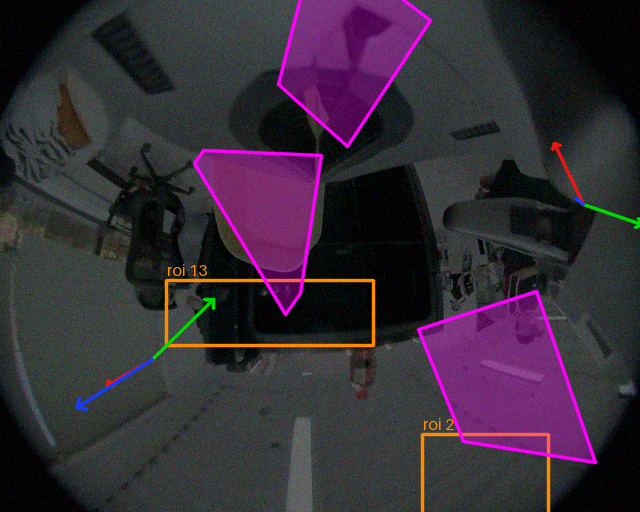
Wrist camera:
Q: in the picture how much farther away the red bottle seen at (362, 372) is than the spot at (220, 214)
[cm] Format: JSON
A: {"answer_cm": 11.8}
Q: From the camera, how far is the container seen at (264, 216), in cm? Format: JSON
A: {"answer_cm": 15.3}
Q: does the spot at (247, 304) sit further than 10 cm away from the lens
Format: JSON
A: {"answer": true}
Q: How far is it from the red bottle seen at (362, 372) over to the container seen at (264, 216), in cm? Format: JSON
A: {"answer_cm": 33.3}
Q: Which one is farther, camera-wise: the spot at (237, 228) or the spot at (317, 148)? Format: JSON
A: {"answer": "spot at (237, 228)"}
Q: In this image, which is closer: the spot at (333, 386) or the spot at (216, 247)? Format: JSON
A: {"answer": "spot at (216, 247)"}
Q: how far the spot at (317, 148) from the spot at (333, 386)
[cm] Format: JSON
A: {"answer_cm": 323.3}
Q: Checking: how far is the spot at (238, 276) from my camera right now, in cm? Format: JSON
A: {"answer_cm": 20.3}
